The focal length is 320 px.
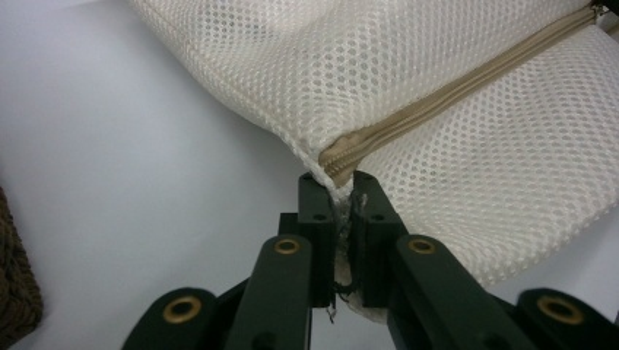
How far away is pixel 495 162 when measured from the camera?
0.135 meters

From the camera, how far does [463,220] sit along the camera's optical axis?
0.376 feet

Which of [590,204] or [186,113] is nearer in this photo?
[590,204]

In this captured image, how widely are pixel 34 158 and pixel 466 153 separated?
20.7cm

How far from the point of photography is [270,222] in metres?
0.150

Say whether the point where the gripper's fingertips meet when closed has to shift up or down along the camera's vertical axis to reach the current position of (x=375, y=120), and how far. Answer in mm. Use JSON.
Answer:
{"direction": "up", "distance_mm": 30}

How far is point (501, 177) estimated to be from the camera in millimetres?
126

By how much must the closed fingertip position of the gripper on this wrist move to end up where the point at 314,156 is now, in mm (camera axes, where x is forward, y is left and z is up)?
(-2, 8, 14)

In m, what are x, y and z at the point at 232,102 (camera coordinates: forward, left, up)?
(0.142, 0.035, 0.033)

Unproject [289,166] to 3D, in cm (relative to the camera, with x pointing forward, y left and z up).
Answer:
(17.2, 1.1, 0.5)

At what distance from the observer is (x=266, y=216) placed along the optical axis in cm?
15.2

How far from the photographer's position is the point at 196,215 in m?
0.148

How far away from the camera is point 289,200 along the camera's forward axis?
159 mm

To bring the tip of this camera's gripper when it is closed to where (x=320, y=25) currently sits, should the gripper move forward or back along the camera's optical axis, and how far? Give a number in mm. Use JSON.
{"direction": "forward", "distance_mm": 34}

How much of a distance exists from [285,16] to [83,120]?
124 mm

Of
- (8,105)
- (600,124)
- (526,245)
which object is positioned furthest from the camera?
(8,105)

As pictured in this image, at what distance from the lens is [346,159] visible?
0.119m

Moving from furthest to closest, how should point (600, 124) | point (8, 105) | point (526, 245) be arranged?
point (8, 105) → point (600, 124) → point (526, 245)

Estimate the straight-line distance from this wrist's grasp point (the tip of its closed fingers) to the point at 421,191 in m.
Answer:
0.040

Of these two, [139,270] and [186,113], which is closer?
[139,270]

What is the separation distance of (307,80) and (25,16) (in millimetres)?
238

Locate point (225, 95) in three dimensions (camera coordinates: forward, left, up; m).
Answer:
(0.143, 0.038, 0.036)

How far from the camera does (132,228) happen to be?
14.0 centimetres

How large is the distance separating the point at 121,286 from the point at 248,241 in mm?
52

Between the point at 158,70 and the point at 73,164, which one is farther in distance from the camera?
the point at 158,70

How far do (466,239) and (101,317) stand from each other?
133 mm
